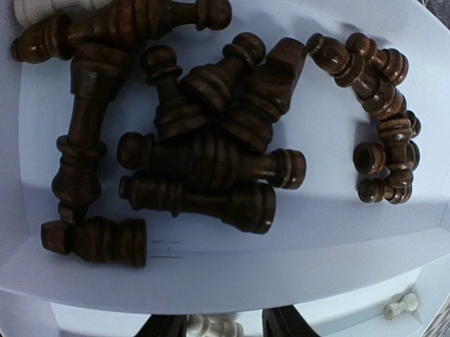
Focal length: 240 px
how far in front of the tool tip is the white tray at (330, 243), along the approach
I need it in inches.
About 0.7 in.
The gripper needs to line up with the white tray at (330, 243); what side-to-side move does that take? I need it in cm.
5.1 cm to the right.
